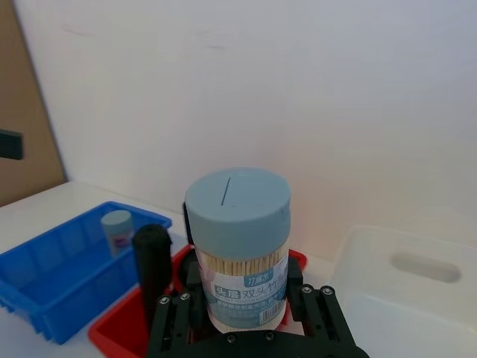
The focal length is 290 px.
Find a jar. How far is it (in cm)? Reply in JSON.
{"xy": [239, 245], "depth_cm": 11.6}
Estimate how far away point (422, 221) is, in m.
0.414
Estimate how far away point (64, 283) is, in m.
0.486
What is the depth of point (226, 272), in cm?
12.6
